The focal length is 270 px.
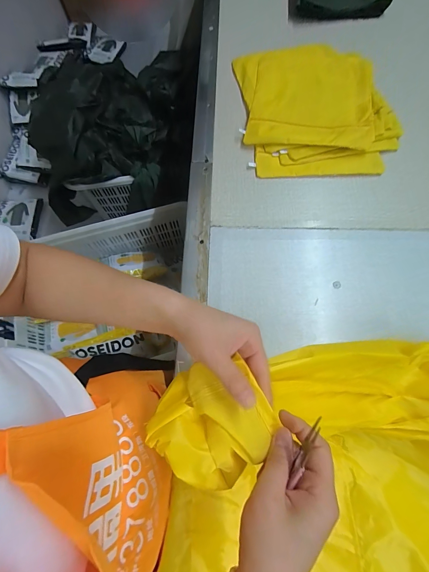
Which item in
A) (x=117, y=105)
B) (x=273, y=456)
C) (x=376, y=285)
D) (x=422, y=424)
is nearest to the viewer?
(x=273, y=456)

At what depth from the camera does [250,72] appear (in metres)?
0.670

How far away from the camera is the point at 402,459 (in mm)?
388

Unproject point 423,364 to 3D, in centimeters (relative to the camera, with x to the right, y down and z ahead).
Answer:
(28.7, 10.7, 37.2)

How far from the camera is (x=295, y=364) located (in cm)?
29.4

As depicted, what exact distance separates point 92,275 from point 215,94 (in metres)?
0.637

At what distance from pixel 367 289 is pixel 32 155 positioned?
178.4 centimetres

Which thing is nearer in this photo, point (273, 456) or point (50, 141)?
point (273, 456)

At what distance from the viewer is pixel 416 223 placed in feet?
1.755

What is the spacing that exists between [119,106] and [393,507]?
1.478 metres

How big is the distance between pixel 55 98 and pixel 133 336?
3.394 ft

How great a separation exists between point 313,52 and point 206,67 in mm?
277

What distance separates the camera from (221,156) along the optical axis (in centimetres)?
61.1

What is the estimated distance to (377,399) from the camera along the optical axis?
36.7 cm

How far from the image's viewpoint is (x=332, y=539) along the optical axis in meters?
0.359

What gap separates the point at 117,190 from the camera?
1.197 m

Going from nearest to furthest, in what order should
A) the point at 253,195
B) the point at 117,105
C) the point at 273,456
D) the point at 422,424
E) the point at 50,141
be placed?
the point at 273,456 < the point at 422,424 < the point at 253,195 < the point at 50,141 < the point at 117,105

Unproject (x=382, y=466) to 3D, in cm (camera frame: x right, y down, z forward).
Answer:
(23.9, 25.7, 38.7)

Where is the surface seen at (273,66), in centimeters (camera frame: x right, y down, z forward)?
(14.6, -54.4, 67.4)

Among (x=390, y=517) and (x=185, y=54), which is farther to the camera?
(x=185, y=54)

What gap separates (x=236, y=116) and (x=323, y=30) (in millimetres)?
479

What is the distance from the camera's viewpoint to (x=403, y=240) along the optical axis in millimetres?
523

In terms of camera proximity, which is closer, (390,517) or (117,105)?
(390,517)
